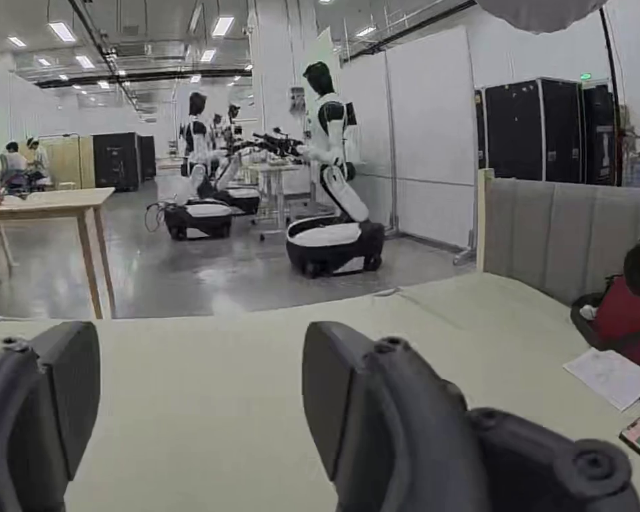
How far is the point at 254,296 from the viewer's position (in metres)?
2.504

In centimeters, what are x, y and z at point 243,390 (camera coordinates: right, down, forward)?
(-14.8, 29.6, 79.9)

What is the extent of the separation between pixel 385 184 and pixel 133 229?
10.021ft

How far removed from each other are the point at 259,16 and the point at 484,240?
556.0cm

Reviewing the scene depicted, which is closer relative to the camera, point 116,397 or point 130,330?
point 116,397

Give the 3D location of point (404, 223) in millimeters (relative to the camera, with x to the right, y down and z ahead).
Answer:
(802, -276, 3630)

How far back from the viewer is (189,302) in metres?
2.403

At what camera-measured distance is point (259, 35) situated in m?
5.320

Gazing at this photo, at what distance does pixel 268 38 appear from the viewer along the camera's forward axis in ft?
17.639

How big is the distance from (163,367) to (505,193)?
1.198m

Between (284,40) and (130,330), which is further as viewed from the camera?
(284,40)

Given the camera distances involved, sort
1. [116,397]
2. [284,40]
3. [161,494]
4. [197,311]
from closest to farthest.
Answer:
[161,494]
[116,397]
[197,311]
[284,40]

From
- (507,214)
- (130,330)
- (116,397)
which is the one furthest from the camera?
(507,214)

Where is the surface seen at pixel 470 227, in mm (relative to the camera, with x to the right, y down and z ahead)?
(1212, -172, 2969)

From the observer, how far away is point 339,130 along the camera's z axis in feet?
8.254

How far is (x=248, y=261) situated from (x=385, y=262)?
3.737 feet

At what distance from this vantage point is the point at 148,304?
233.6cm

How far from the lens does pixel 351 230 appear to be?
2.759 m

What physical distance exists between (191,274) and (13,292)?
1.432 m

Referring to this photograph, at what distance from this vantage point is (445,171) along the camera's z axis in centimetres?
307.2

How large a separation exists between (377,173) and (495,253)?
256.9 cm

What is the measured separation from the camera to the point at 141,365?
33.34 inches

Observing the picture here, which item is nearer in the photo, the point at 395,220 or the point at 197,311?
the point at 197,311
